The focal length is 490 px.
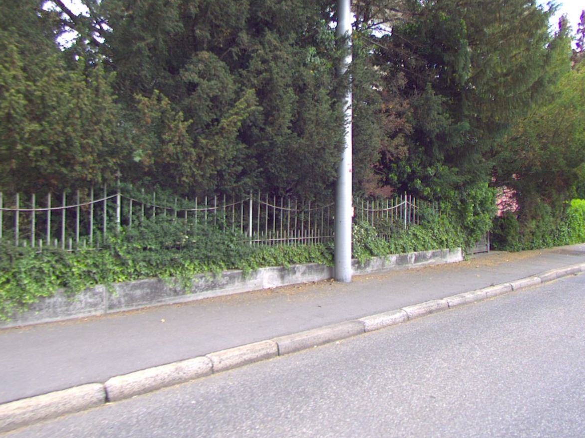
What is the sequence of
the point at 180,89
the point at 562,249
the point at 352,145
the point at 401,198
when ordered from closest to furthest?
1. the point at 180,89
2. the point at 352,145
3. the point at 401,198
4. the point at 562,249

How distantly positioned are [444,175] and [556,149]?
3.72 meters

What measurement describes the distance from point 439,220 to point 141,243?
7.69 meters

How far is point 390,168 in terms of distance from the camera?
12.5 m

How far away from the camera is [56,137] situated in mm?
5010

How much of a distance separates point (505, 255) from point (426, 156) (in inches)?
138

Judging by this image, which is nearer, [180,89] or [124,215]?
[124,215]

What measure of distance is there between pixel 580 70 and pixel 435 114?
6850 millimetres

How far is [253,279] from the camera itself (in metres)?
7.45

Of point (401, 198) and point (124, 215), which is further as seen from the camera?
point (401, 198)

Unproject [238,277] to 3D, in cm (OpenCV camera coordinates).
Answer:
(-81, 82, 723)

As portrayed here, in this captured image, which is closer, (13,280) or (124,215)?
(13,280)

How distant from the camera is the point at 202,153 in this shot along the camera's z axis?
22.0 feet

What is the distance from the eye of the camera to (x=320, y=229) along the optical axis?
9.09 meters

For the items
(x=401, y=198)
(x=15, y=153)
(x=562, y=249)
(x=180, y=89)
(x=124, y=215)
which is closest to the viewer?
(x=15, y=153)

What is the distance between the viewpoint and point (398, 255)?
1036 centimetres

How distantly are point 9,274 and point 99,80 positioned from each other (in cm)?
224

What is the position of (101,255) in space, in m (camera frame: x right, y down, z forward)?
(-2.31, 0.43, 5.77)

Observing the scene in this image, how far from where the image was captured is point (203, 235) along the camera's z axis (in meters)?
6.92

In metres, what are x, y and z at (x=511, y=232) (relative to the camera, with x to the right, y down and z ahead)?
(6.07, 0.34, 14.67)

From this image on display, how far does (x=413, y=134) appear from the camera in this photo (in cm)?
1204

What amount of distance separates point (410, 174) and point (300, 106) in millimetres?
4913

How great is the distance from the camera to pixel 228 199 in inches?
288
